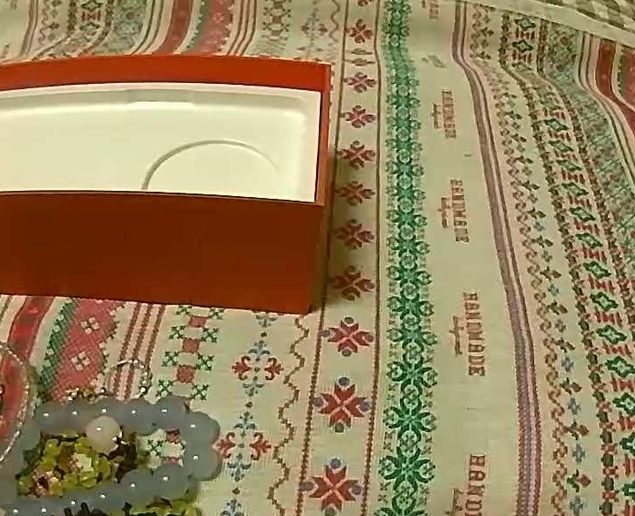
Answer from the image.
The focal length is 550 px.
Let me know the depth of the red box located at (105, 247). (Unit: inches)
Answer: approx. 7.1 in
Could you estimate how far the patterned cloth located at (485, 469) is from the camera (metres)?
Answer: approx. 0.170 m
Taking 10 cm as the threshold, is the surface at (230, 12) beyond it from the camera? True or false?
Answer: true
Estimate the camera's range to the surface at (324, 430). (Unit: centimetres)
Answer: approx. 17.7 cm
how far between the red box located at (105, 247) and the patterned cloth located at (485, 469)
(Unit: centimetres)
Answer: approx. 15.2 cm
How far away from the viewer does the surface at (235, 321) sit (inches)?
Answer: approx. 8.0 in
